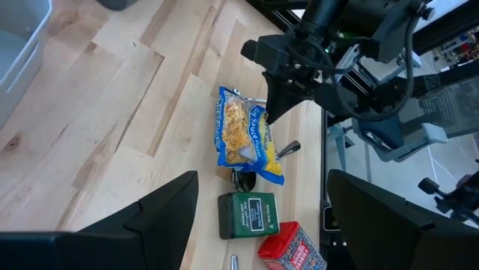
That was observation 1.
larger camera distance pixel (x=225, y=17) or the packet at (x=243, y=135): pixel (x=225, y=17)
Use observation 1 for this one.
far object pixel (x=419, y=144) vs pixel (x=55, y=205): pixel (x=419, y=144)
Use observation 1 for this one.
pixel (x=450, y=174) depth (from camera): 348.6 cm
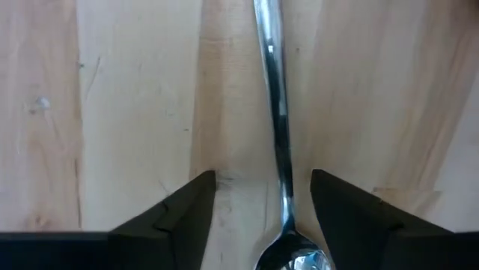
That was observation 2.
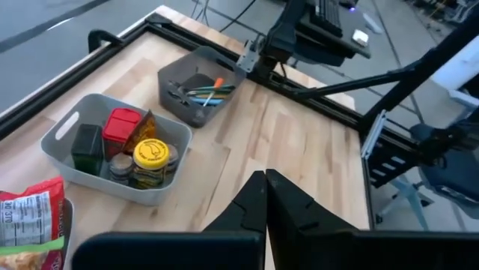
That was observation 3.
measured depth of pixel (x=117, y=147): 38.7 cm
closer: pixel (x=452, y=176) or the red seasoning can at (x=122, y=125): the red seasoning can at (x=122, y=125)
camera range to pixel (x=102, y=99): 42.5 cm
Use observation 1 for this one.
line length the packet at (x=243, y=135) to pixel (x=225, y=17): 28.3 cm
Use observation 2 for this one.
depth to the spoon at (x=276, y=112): 9.9 cm
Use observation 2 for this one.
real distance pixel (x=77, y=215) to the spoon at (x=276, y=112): 9.5 cm
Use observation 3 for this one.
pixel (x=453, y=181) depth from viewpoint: 137.7 cm
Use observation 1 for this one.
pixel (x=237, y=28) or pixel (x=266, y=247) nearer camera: pixel (x=266, y=247)
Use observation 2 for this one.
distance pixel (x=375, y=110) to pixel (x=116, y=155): 11.0 cm
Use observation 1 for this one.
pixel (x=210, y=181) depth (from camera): 34.2 cm
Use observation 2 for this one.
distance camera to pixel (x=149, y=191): 10.3 cm
